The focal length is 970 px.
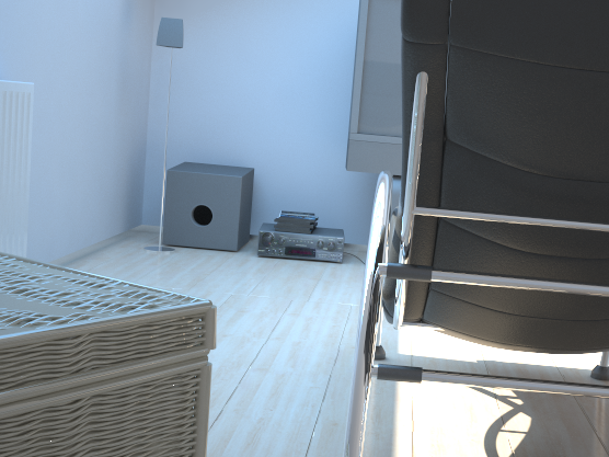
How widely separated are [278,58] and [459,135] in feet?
12.8

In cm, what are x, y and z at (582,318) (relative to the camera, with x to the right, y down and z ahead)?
(59, 19, 202)

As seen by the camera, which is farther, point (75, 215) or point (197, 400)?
point (75, 215)

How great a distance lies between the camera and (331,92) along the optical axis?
5561 mm

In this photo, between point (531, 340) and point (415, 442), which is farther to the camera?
point (415, 442)

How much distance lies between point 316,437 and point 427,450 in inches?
10.9

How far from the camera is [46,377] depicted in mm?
1220

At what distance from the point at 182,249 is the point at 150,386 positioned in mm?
3883

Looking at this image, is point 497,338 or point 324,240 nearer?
point 497,338

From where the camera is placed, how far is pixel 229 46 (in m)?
5.59

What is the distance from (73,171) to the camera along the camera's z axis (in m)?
4.53

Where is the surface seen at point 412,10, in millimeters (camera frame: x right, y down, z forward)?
(176, -355, 1575)

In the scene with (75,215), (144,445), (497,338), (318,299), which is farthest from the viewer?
(75,215)

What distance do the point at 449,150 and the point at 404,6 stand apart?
0.34 m

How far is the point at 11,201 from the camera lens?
354cm

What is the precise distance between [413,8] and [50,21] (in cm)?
283

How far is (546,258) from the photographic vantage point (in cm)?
191

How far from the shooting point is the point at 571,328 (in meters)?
2.05

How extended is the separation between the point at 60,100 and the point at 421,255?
268 cm

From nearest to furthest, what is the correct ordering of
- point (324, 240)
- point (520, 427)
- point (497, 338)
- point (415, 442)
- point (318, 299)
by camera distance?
point (497, 338), point (415, 442), point (520, 427), point (318, 299), point (324, 240)

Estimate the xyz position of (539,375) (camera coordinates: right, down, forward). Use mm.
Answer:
(771, 483, 3132)

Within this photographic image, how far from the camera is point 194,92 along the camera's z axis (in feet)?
18.5

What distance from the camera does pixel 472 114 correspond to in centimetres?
172
